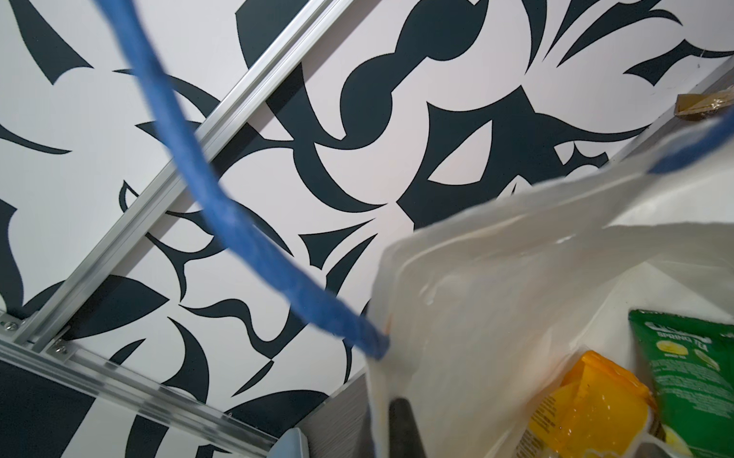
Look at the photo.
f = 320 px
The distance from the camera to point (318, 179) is 42.9 centimetres.
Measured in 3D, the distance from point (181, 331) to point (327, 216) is 26.3 centimetres.
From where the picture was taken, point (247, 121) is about 38.6 centimetres away.
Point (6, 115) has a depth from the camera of 34.3 centimetres.
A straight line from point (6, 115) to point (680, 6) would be 80.5 centimetres long.
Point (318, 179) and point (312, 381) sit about 34.2 centimetres from each other.
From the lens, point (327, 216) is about 45.1 centimetres away.
